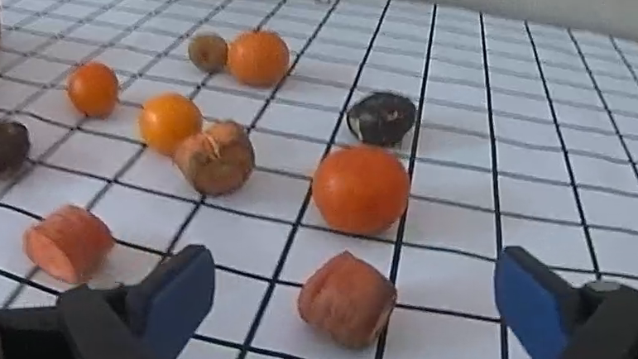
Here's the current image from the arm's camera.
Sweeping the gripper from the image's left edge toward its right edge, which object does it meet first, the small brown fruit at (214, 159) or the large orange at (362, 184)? the small brown fruit
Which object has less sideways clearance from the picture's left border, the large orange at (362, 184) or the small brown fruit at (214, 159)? the small brown fruit
